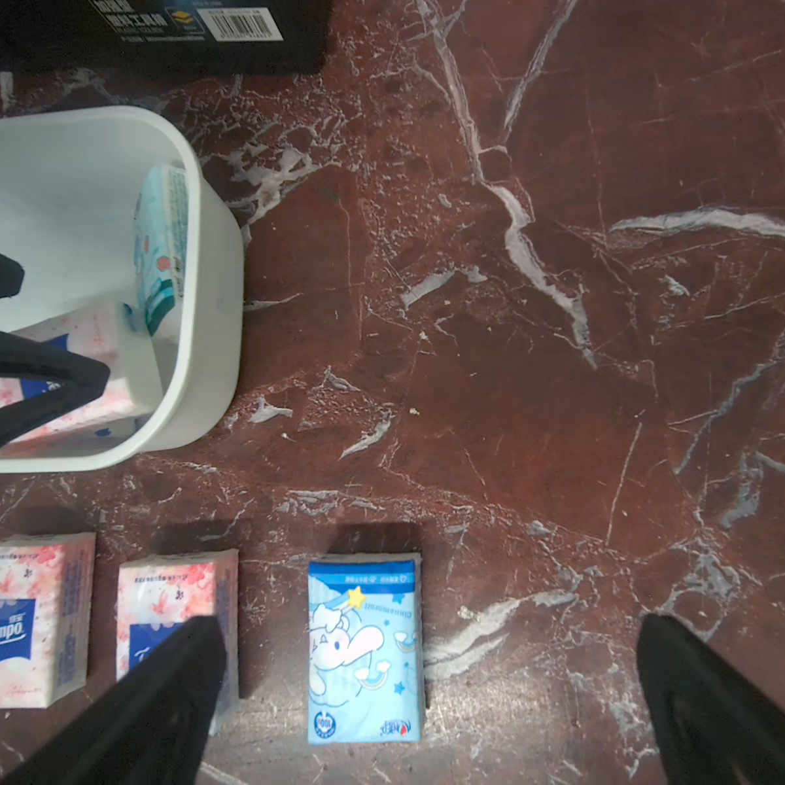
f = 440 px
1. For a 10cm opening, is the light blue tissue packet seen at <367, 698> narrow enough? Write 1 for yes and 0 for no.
1
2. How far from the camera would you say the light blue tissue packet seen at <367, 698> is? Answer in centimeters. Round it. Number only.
20
